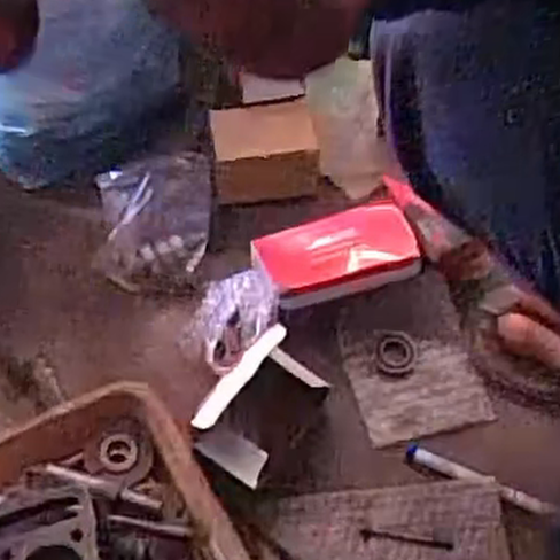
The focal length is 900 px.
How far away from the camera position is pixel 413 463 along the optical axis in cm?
74.7

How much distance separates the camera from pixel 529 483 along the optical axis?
73.5 centimetres

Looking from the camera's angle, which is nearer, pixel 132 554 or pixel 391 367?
pixel 132 554

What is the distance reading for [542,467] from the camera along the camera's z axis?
2.428ft

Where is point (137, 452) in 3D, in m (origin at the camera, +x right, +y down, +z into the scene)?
(-0.114, 0.138, 0.713)

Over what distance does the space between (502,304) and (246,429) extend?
9.35 inches

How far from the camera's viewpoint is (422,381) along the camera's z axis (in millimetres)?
773

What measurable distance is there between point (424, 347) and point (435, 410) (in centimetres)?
5.3

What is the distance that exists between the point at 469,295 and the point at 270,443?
0.208 m

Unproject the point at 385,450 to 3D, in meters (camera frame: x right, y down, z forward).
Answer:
(0.085, 0.140, 0.754)

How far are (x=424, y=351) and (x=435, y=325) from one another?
2.4 cm

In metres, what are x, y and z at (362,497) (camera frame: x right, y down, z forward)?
(0.064, 0.174, 0.733)

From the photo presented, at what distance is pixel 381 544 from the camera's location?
71.6cm

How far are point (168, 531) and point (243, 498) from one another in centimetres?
6.8

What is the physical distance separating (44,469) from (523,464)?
1.257 ft

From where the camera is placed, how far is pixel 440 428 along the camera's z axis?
75.9 centimetres

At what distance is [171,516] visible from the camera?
698 millimetres

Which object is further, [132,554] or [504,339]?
[504,339]

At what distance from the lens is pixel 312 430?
0.756 metres

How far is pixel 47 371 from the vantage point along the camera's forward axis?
77.2 centimetres
